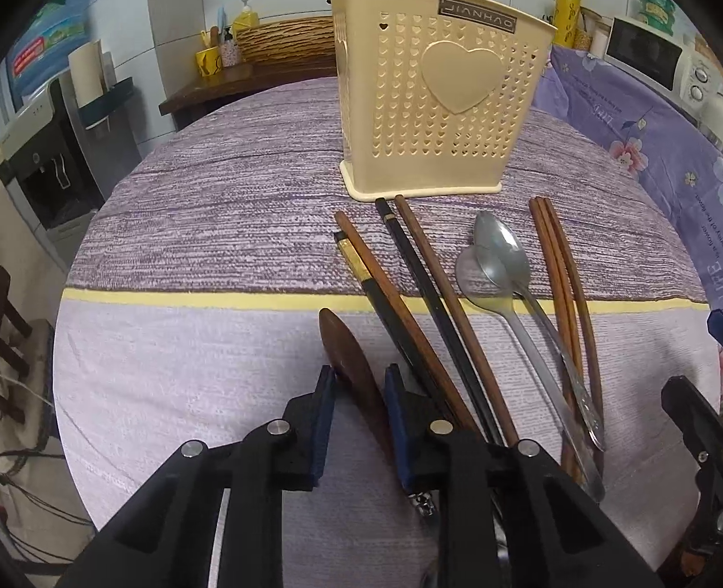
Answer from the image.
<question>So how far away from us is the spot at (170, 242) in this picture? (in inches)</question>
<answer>7.0 inches.</answer>
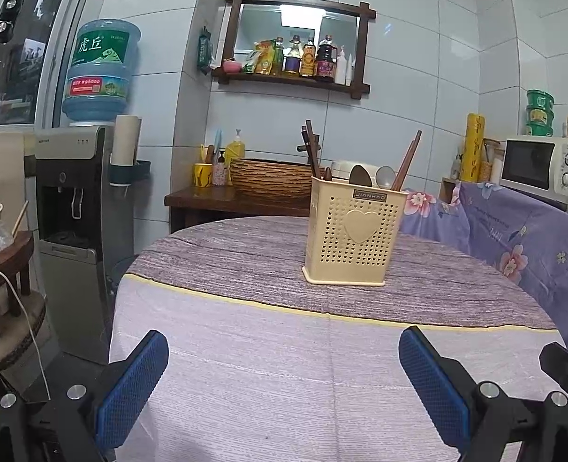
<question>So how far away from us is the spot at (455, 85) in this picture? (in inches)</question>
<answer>49.5 inches.</answer>
